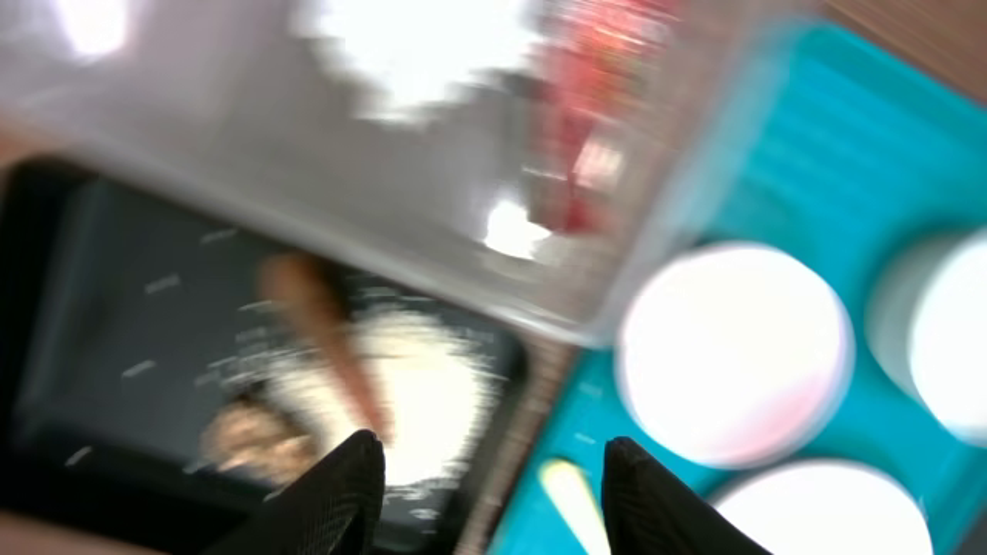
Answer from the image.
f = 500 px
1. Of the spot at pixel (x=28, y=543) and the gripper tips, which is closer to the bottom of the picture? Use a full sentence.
The spot at pixel (x=28, y=543) is nearer the bottom of the picture than the gripper tips.
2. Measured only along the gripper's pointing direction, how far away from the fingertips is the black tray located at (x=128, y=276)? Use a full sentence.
Ignoring sideways offset, the black tray located at (x=128, y=276) is ahead of the fingertips along the approach axis by 17.4 centimetres.
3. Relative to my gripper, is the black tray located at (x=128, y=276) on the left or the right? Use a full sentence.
With respect to the fingers, the black tray located at (x=128, y=276) is located on the left.
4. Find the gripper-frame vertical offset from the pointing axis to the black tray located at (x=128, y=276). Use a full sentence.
The TCP, moving up or down in the gripper's own frame to center on the black tray located at (x=128, y=276), needs to go 4.6 centimetres down.
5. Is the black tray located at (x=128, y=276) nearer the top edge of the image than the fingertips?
Yes.
